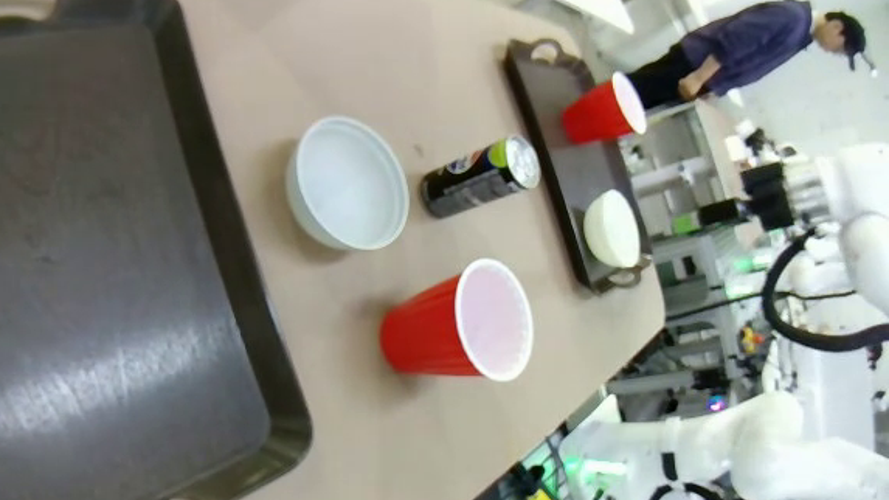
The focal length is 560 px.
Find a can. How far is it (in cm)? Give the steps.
Location: (501, 170)
Opposite edges: (470, 153), (489, 201)
Size in pixels = sqrt((489 - 470)^2 + (201 - 153)^2) = 52 px
Real size ≈ 4.8 cm
Distance from the camera = focal length * real size / size in pixels = 560 * 4.8 / 52 = 51.7 cm
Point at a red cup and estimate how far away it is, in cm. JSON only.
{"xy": [607, 114], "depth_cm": 74.9}
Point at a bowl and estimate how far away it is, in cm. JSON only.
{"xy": [346, 180], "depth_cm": 47.3}
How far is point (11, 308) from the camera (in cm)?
29.1
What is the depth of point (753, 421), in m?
0.75
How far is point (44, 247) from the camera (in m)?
0.31
